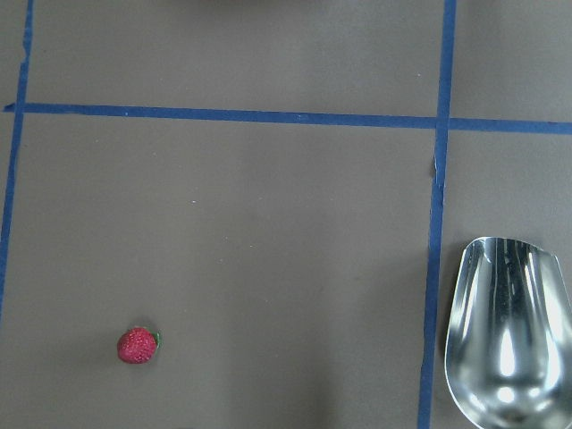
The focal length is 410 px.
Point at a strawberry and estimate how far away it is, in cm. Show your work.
Location: (138, 344)
Endpoints: (117, 345), (159, 345)
Size in pixels = 159 - 117 = 42 px
Physical size ≈ 3.5 cm
Distance = focal length * physical size / size in pixels = 410 * 3.5 / 42 = 34.2 cm
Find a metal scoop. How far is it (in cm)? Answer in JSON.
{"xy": [509, 335], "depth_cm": 32.1}
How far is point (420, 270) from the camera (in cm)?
34.9
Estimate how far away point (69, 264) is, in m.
0.390
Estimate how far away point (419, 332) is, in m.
0.347
